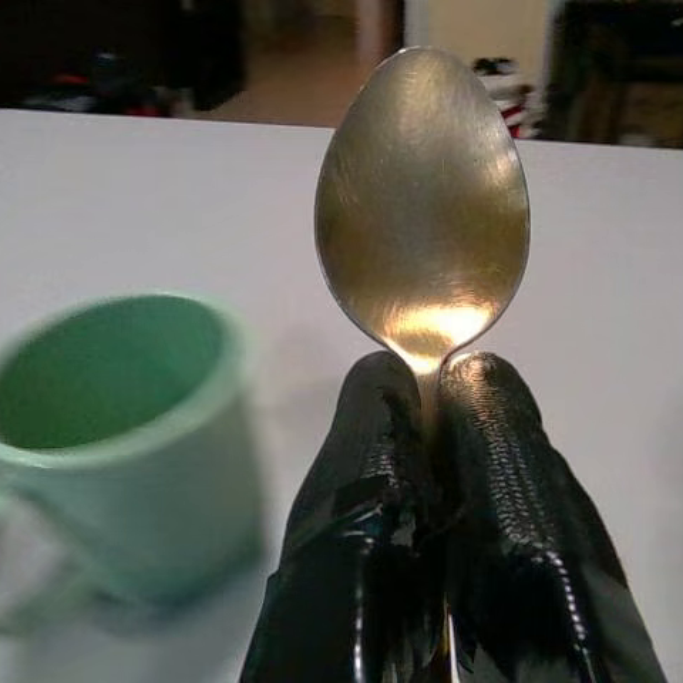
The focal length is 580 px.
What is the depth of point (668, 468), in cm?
25.8
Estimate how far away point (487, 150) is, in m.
0.116
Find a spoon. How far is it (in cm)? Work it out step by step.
Position in the image: (421, 195)
Edge pixels: (319, 178), (515, 291)
Apparent span = sqrt((515 - 319)^2 + (291 - 178)^2) = 226 px
True span ≈ 4.4 cm
Distance from the camera = focal length * true span / apparent span = 580 * 4.4 / 226 = 11.3 cm
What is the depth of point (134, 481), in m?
0.179
